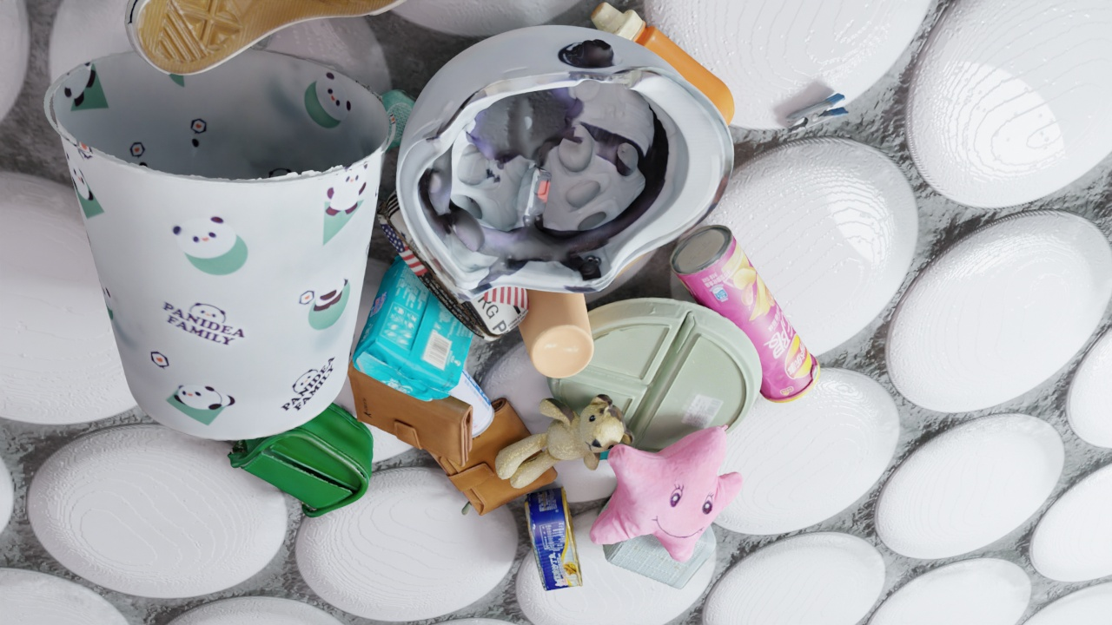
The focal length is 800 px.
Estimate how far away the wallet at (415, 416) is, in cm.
81.4
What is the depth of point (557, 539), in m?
0.944
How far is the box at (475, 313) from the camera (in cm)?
72.8
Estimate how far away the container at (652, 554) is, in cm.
97.6
